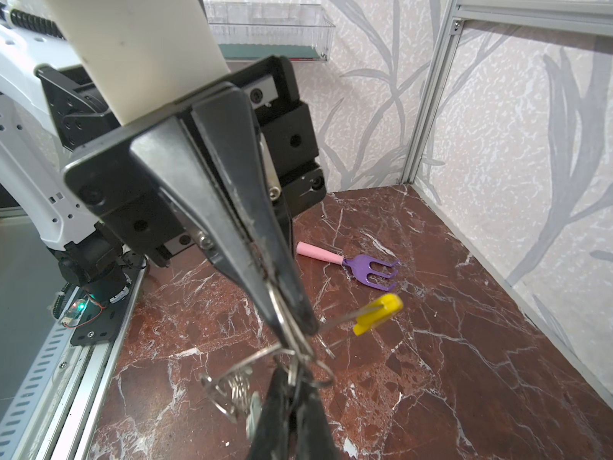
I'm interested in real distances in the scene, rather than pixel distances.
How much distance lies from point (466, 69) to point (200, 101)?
71.4 cm

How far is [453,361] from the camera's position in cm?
42.2

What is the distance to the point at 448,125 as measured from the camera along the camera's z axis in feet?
2.23

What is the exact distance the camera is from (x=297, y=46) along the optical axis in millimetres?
513

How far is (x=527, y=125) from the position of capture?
499 mm

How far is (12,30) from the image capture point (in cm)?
19.7

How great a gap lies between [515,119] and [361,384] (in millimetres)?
531

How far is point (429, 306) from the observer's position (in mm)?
493

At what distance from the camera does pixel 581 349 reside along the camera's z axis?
0.45 metres

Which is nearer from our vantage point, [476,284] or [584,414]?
[584,414]

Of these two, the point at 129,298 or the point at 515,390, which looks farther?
the point at 129,298

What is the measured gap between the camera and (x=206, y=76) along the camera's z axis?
0.365 feet

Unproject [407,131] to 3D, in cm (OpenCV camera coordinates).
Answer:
(28.6, -26.3, 76.4)

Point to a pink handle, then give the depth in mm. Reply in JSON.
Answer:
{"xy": [320, 253], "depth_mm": 557}

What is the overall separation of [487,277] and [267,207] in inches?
24.15

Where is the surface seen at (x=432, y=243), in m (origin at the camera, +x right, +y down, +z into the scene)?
(0.286, 0.031, 0.614)

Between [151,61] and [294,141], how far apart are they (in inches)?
2.64

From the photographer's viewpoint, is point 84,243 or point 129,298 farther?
point 129,298

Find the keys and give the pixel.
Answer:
(232, 388)
